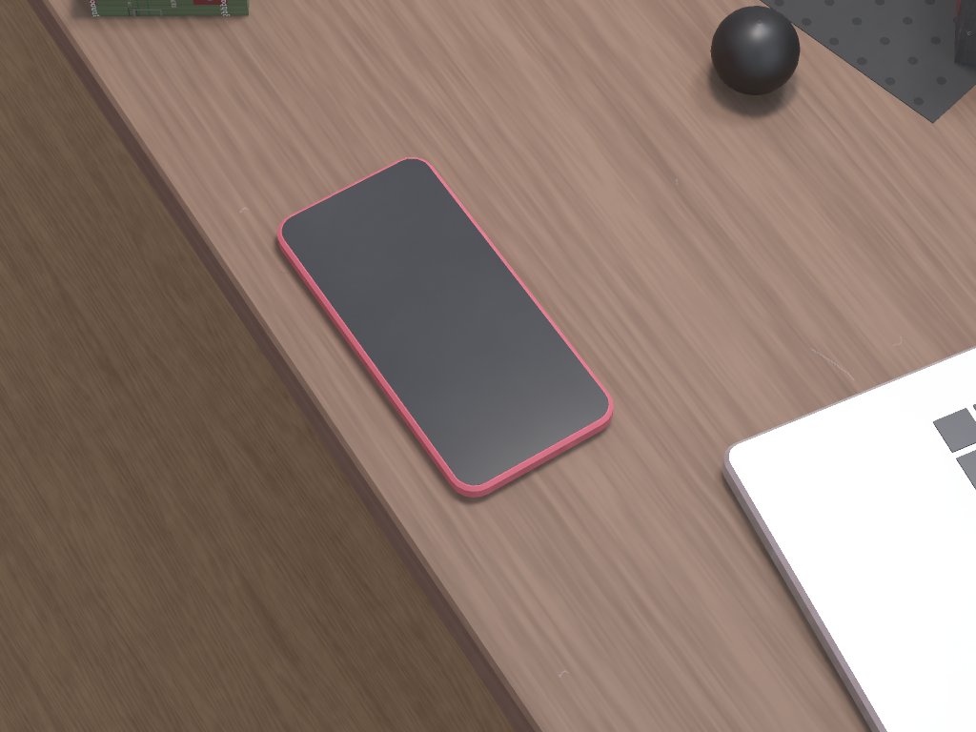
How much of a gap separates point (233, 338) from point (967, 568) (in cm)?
107.4

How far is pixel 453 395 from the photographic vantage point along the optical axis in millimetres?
1038

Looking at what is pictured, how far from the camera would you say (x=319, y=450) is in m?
1.934

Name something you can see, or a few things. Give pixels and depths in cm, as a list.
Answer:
- phone [445,326]: 105.6 cm

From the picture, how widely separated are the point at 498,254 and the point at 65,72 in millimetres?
1130

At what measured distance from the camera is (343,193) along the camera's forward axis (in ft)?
3.583

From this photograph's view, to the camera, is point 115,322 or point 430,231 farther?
point 115,322

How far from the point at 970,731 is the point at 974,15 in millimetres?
336

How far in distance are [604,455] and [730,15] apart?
218 millimetres

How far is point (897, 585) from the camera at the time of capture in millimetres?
989

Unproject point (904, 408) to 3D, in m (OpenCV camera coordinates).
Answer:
(0.172, 0.018, 1.032)

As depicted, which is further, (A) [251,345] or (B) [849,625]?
(A) [251,345]

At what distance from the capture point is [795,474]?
1.015m

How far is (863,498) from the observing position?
101.0cm

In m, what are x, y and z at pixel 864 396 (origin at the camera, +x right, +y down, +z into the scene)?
(0.156, 0.012, 1.035)

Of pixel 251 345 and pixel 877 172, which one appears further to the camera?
pixel 251 345

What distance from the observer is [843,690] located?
0.978m

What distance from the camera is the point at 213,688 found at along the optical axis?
1828 mm
